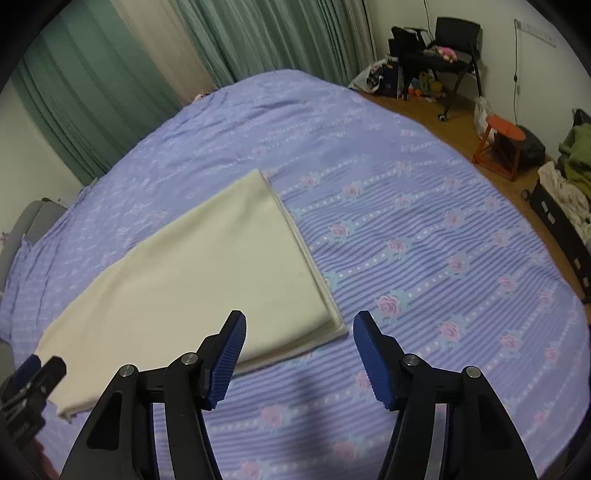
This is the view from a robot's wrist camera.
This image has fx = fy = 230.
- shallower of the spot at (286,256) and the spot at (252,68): the spot at (286,256)
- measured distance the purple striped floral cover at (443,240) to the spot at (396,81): 192.4 cm
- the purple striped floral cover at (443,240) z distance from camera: 21.2 cm
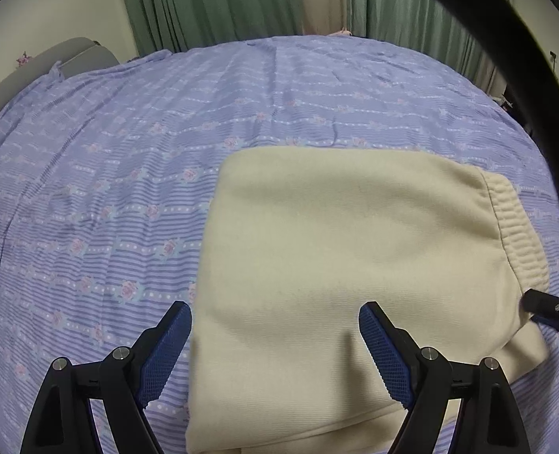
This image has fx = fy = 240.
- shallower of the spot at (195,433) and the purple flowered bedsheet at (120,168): the spot at (195,433)
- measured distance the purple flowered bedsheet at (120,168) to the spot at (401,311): 38.8 cm
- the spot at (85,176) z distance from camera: 31.2 cm
